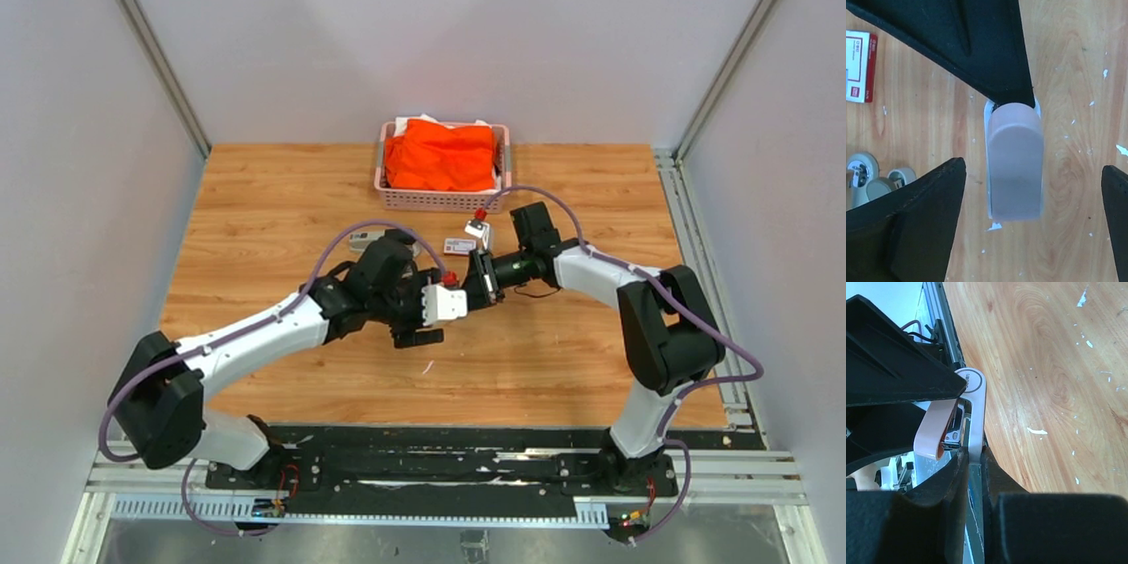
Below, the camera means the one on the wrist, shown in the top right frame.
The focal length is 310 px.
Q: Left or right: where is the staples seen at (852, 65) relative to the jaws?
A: left
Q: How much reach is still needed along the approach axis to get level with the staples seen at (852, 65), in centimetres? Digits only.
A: 15.7
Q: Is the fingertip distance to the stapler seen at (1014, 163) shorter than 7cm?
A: Yes
